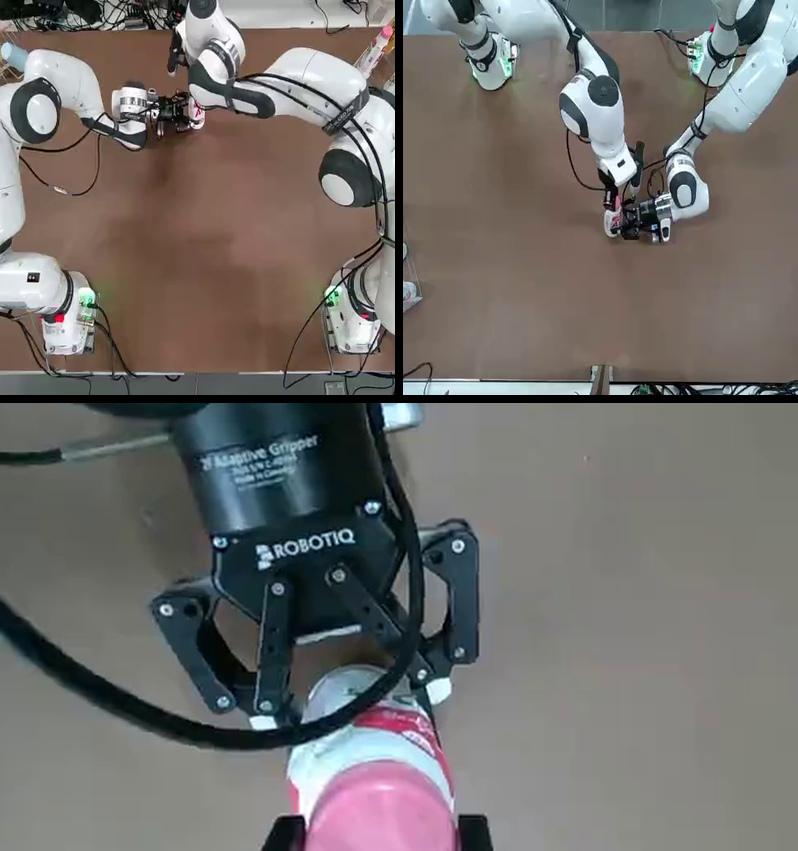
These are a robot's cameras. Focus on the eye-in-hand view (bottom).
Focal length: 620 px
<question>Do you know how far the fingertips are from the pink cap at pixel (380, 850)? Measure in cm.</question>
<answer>0.5 centimetres</answer>
